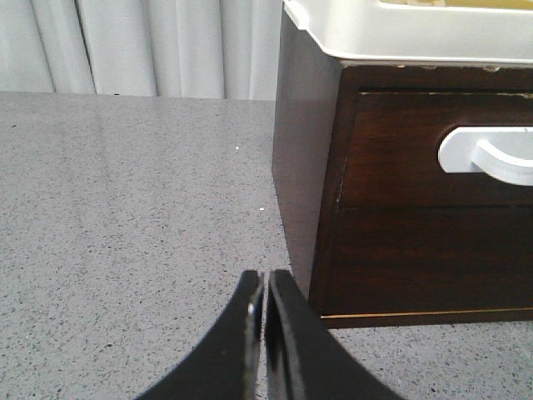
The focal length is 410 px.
### how should u move the fingers to reach the drawer @ 400,127 (side, height, depth)
right: 8.1 cm; up: 1.8 cm; forward: 13.9 cm

### What is the distance that the fingertips are from the white handle @ 470,149?
18.7 cm

